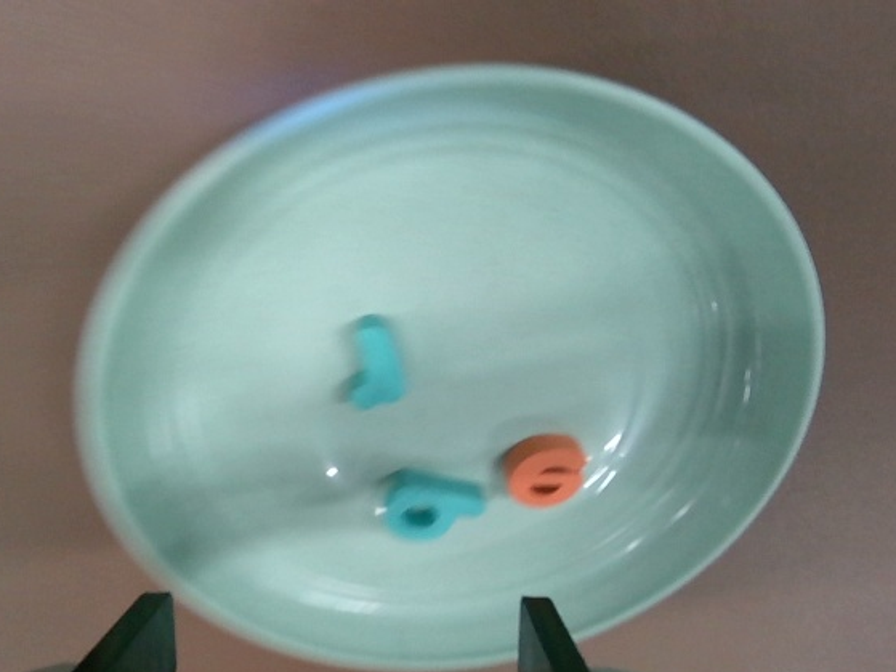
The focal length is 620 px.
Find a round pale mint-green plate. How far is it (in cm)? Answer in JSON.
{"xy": [584, 271], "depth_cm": 16.6}
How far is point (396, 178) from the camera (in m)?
0.15
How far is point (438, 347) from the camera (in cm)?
17.8
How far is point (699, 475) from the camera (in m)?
0.20
